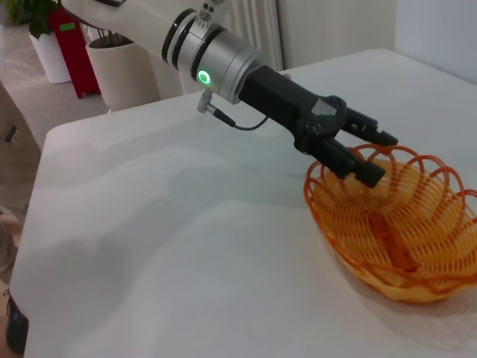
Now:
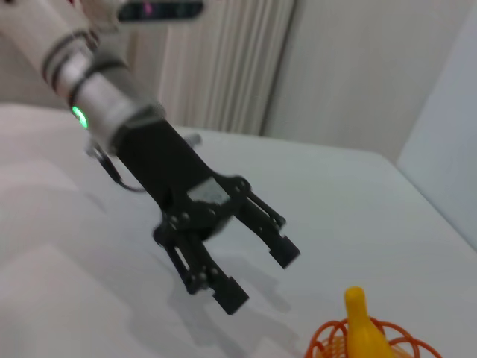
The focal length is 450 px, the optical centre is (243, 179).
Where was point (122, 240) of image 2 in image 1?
[176, 175]
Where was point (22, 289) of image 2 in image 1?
[116, 222]
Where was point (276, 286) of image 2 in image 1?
[304, 164]
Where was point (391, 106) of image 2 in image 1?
[385, 11]
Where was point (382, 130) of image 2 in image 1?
[386, 37]
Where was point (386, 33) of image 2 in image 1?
out of view
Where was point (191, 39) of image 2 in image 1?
hidden
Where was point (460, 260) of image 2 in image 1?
[465, 97]
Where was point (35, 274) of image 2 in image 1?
[121, 212]
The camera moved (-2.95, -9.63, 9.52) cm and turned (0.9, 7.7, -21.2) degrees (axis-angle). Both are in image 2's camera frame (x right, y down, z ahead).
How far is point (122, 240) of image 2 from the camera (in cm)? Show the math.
In image 1: (176, 175)
Lens distortion: small
Without the rotation = (176, 175) rotated by (-0.9, -7.7, 21.2) degrees = (119, 146)
Parallax in y = 146 - 240 = -94 px
Pixels from centre = 146 - 179 = -33 px
Depth = (focal length * move down - pixels from centre * move ahead) / parallax = (450 * (-9.63) - (-33) * 9.52) / (-94) = (-4333.5 - (-314.16)) / (-94) = -4019.34 / (-94) = 42.8 cm
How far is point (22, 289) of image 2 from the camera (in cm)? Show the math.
In image 1: (116, 222)
Lens distortion: small
Without the rotation = (116, 222) rotated by (-0.9, -7.7, 21.2) degrees = (40, 169)
Parallax in y = 169 - 289 = -120 px
Pixels from centre = 169 - 179 = -10 px
Depth = (focal length * move down - pixels from centre * move ahead) / parallax = (450 * (-9.63) - (-10) * 9.52) / (-120) = (-4333.5 - (-95.2)) / (-120) = -4238.3 / (-120) = 35.3 cm
